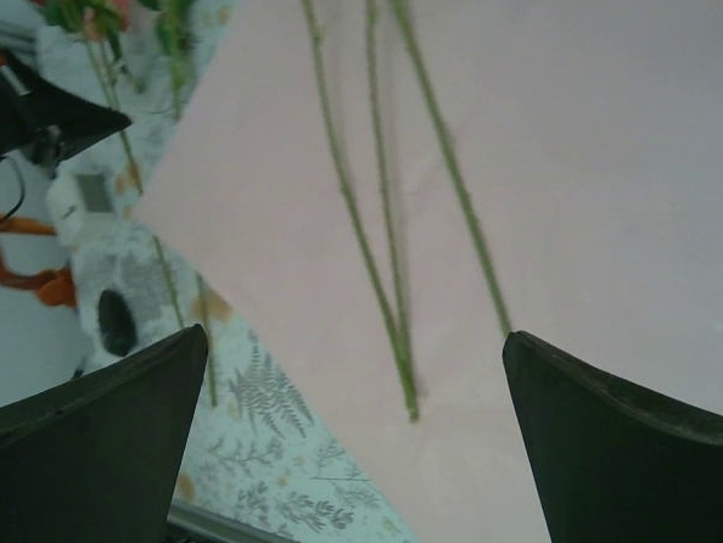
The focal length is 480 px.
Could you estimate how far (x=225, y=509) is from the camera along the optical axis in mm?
554

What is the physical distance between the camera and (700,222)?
257 mm

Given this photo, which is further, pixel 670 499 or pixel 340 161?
pixel 340 161

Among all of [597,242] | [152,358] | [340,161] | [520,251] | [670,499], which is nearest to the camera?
[670,499]

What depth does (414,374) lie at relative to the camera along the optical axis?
37.7 cm

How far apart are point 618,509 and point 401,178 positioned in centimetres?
30.5

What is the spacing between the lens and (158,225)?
0.581 m

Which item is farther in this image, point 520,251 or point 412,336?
point 412,336

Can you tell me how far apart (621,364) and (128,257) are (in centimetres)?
58.9

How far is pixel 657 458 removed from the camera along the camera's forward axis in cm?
7.3

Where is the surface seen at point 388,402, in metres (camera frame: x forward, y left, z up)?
(0.395, -0.023, -0.108)

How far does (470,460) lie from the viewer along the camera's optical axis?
354mm

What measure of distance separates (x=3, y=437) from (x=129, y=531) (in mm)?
47

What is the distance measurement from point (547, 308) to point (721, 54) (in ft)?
0.536

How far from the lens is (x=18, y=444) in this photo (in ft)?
0.221

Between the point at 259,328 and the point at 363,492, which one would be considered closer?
the point at 363,492

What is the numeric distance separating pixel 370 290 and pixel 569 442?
29.5cm

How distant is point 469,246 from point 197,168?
32.8 cm

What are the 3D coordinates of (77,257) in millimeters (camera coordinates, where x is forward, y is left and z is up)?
(731, 438, 22)

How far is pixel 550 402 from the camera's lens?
0.370 ft

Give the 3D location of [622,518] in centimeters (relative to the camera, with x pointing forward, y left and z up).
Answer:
(8.2, -4.6, -4.3)

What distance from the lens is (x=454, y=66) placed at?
33.2 centimetres

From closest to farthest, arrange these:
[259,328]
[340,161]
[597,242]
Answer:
[597,242] < [340,161] < [259,328]
